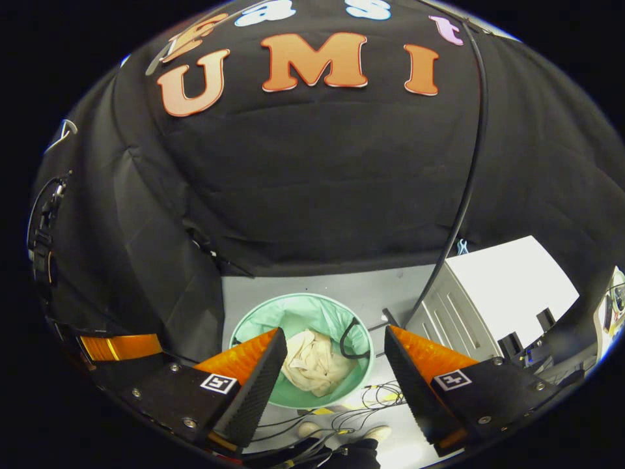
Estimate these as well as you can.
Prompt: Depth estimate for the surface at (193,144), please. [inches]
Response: roughly 26.3 inches

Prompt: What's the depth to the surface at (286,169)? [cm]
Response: roughly 78.0 centimeters

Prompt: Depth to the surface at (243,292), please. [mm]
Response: roughly 1235 millimeters

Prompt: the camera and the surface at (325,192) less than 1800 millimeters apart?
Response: yes

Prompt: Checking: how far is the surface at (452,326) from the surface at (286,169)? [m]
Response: roughly 0.835 meters

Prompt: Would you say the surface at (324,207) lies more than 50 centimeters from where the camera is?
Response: yes

